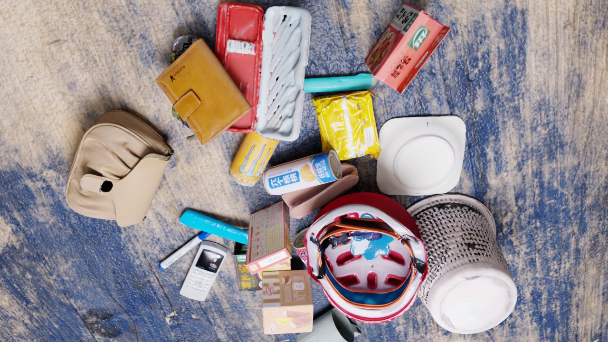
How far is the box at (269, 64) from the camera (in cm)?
68.3
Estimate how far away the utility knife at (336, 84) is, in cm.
74.3
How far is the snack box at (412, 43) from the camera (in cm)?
66.4
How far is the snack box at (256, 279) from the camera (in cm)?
89.4
